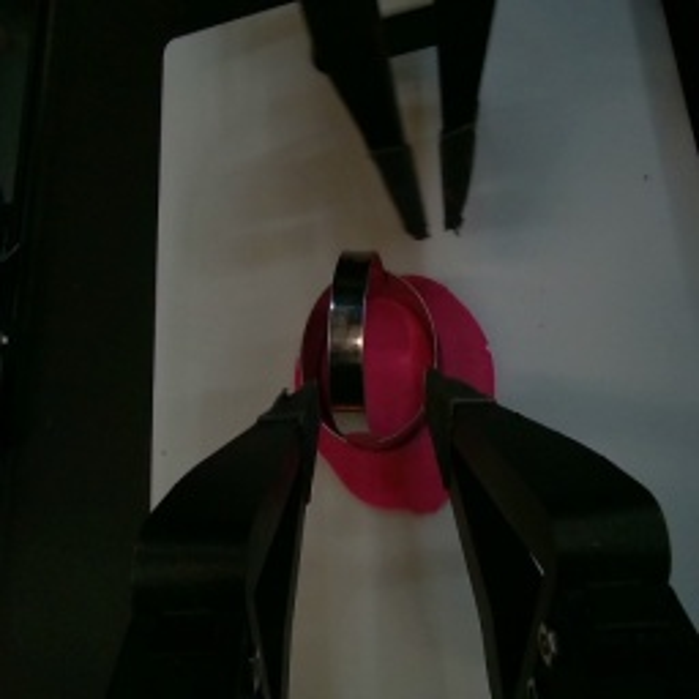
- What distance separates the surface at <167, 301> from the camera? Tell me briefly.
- Looks like 238 mm.
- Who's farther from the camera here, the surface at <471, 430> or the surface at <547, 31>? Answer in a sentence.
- The surface at <547, 31> is the more distant one.
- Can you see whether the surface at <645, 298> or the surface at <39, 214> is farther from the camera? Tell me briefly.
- The surface at <39, 214>, by depth.
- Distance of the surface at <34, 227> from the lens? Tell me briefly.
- 267 mm, roughly.
